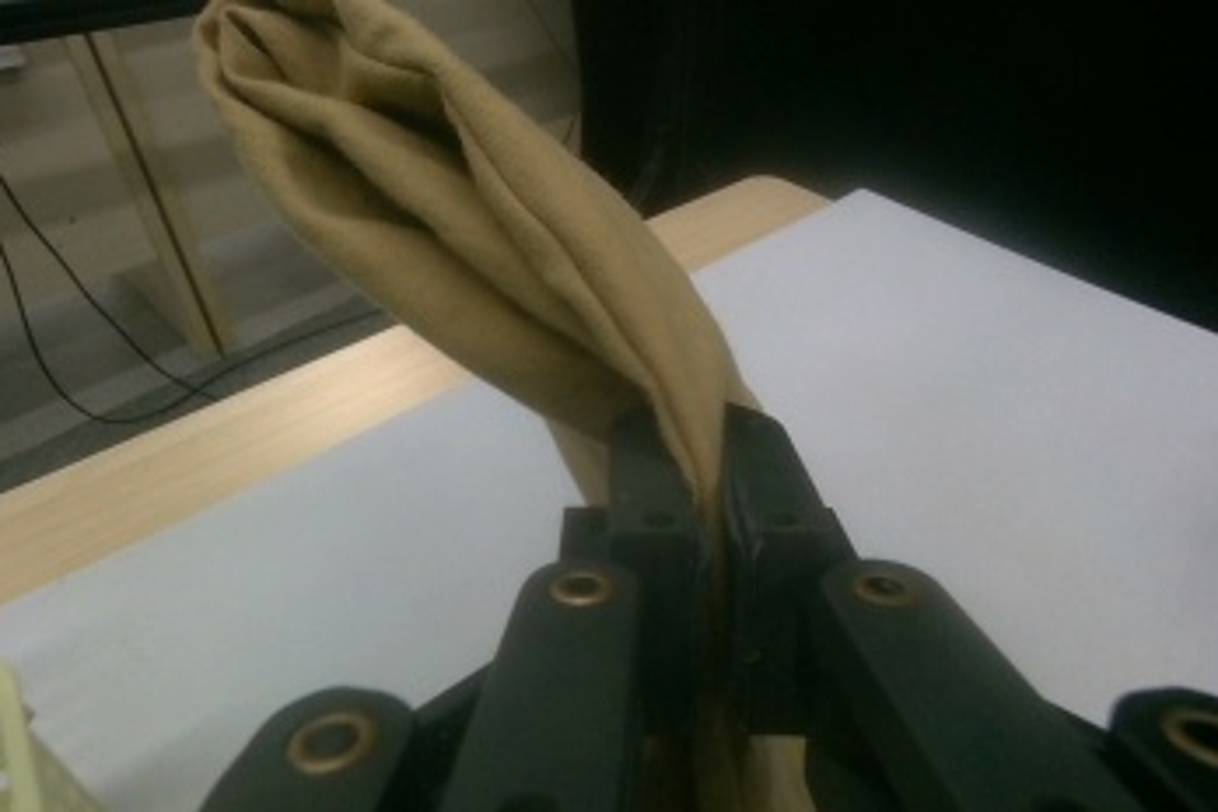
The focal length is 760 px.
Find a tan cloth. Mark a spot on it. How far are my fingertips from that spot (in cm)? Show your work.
Where the fingertips would meet: pixel (681, 470), depth ≈ 11.4 cm
Tan cloth: pixel (421, 183), depth ≈ 10.6 cm
Ahead = object depth - fingertip depth = 10.6 - 11.4 = -0.8 cm
Right of the fingertips ≈ -3.7 cm
Down from the fingertips ≈ -4.0 cm
Distance = sqrt(ahead^2 + right^2 + down^2) = sqrt((-0.8)^2 + (-3.7)^2 + (-4.0)^2) = 5.5 cm
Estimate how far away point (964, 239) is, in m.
0.57
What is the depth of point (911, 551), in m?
0.35
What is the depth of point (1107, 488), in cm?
38.8
